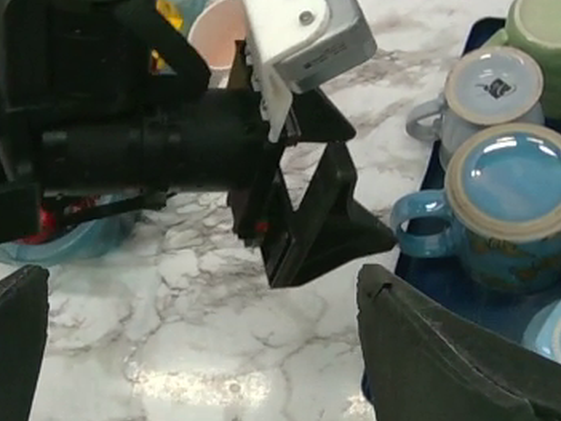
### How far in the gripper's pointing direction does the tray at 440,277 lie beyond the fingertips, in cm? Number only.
19.0

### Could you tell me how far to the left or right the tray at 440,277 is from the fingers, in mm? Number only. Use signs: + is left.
-178

